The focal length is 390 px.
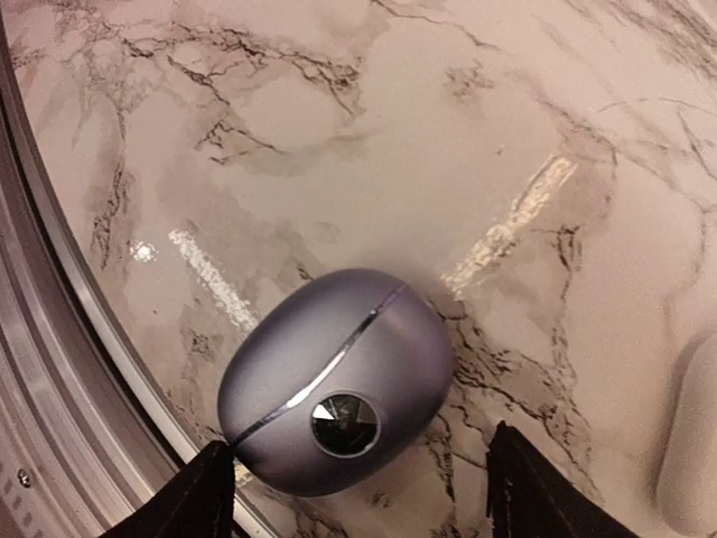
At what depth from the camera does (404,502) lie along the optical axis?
0.100 meters

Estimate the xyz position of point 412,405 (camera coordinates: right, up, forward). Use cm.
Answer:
(1.4, -3.1, 8.3)

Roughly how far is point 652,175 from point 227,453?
15.2 centimetres

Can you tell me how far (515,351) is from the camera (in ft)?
0.329

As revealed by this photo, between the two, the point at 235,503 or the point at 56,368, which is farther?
the point at 56,368

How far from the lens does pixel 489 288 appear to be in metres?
0.104

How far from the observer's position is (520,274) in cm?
10.3

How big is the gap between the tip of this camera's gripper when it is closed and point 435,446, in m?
0.025

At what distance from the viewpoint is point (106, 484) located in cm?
11.9

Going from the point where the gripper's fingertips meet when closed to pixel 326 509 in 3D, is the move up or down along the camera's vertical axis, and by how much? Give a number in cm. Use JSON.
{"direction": "down", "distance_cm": 2.4}

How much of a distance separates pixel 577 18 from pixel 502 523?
0.553 ft

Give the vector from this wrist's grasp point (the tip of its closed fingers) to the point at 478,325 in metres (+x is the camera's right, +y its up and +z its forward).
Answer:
(0.035, 0.035, 0.010)

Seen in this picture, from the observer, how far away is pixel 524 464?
7.3cm

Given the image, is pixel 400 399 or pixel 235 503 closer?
pixel 400 399

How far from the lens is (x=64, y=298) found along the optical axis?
0.132 m

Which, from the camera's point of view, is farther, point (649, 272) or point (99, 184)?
point (99, 184)

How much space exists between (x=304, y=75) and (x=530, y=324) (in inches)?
4.27

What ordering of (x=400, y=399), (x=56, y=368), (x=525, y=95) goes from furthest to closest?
(x=56, y=368)
(x=525, y=95)
(x=400, y=399)

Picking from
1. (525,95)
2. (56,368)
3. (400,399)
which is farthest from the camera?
(56,368)

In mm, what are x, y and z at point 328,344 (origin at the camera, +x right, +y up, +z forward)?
(-5, -17, 84)

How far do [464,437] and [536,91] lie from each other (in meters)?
0.110

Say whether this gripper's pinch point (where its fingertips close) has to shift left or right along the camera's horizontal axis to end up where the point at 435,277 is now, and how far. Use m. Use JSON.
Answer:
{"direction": "right", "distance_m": 0.023}

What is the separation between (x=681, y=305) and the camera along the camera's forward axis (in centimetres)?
9.1

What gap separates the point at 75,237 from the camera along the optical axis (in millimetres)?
134

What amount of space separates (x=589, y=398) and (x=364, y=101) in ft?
0.379

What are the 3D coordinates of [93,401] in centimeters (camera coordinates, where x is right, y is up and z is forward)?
(-10.1, -5.4, 12.4)

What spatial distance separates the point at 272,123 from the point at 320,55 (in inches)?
1.21
